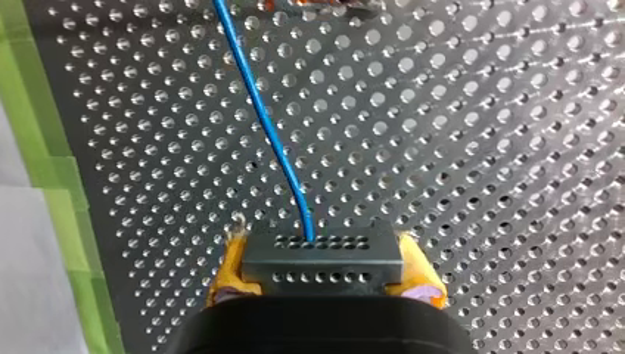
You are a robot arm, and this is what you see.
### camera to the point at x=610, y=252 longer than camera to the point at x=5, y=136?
no

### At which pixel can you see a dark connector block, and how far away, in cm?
x=322, y=251, 11.5 centimetres

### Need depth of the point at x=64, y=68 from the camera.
That's 34.2 centimetres.

